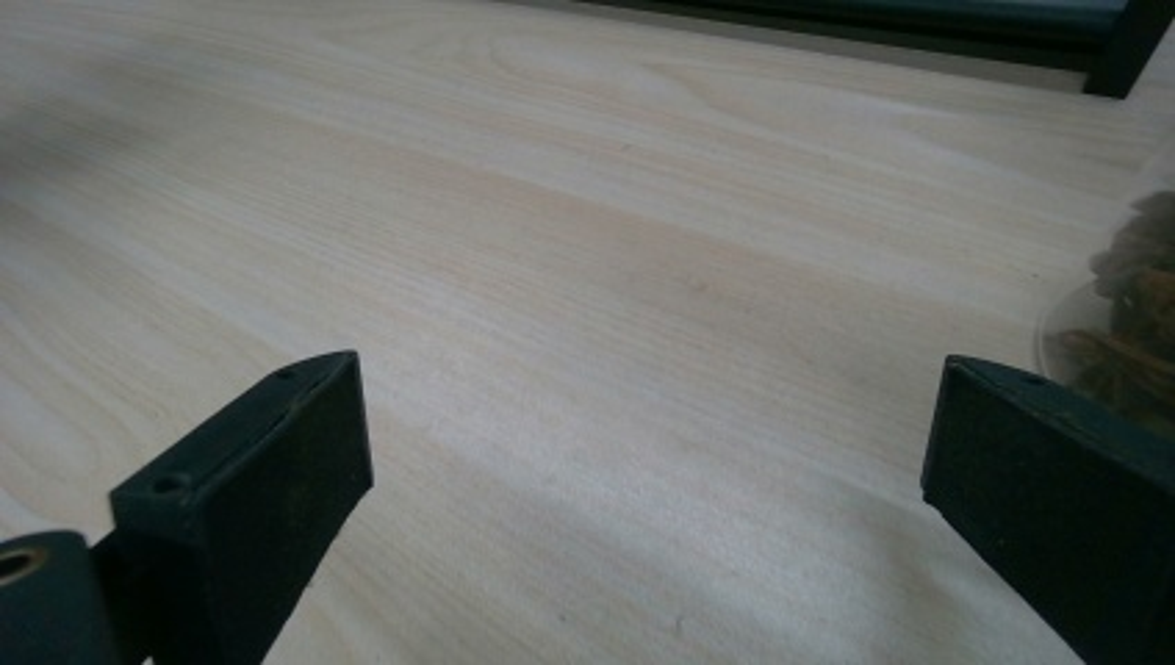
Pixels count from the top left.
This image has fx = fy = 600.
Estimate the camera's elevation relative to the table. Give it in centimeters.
11.5 centimeters
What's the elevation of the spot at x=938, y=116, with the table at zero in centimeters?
0.0 centimeters
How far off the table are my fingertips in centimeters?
2.1 centimeters
